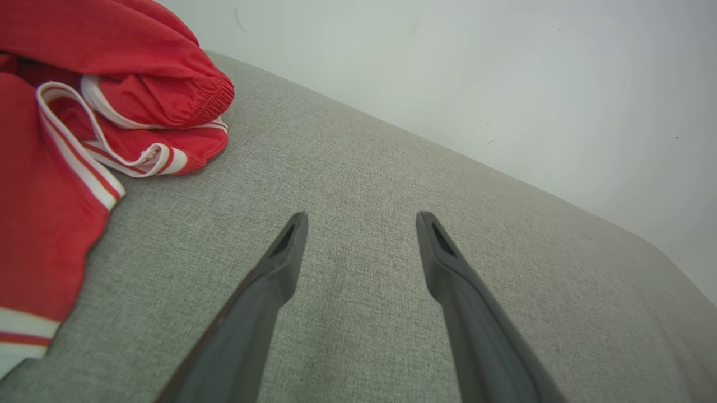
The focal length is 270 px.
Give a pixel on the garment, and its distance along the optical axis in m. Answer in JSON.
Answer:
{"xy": [61, 145], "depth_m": 0.137}

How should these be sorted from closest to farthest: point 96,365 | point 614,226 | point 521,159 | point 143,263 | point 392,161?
point 96,365 < point 143,263 < point 392,161 < point 614,226 < point 521,159

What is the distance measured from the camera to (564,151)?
593 mm

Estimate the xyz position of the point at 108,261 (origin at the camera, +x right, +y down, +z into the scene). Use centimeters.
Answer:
(-12.5, 2.3, 13.1)

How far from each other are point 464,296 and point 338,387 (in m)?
0.098

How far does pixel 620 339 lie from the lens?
0.233 m

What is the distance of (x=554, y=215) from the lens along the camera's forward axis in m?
0.386

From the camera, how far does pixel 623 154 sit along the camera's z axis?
0.580m

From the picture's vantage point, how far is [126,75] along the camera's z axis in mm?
159

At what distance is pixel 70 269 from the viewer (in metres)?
0.117

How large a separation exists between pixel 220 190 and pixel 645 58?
0.754 metres

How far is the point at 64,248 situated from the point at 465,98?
614mm

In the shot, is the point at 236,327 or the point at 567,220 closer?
the point at 236,327

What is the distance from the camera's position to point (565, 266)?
281 millimetres

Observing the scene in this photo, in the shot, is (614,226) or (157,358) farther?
(614,226)

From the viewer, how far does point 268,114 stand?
271 mm

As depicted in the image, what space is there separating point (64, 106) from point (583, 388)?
1.254ft

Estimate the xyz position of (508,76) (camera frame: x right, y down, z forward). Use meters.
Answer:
(0.295, -0.272, 0.520)
